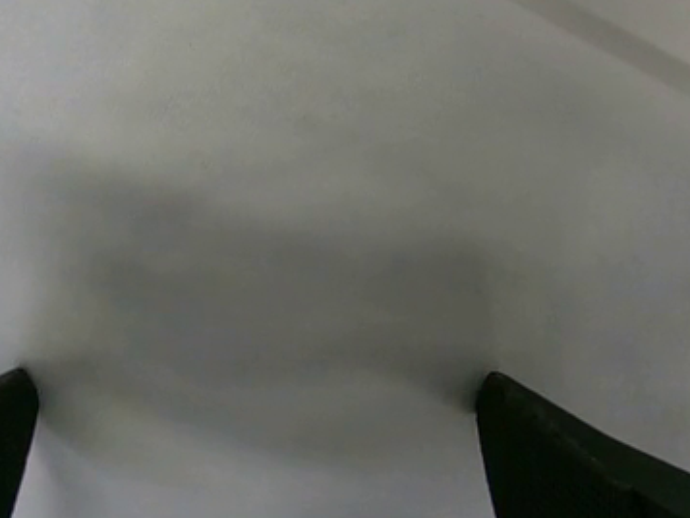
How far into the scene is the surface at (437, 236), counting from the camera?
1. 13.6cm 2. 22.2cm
1.
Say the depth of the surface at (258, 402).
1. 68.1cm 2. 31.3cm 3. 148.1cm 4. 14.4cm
4.
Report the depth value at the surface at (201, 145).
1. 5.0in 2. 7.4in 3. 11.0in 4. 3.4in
1.
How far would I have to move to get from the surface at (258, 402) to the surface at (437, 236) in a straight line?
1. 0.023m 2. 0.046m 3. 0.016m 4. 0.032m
2.
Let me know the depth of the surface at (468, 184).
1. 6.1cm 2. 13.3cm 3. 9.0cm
2.
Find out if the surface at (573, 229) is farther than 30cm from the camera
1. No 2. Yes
1.
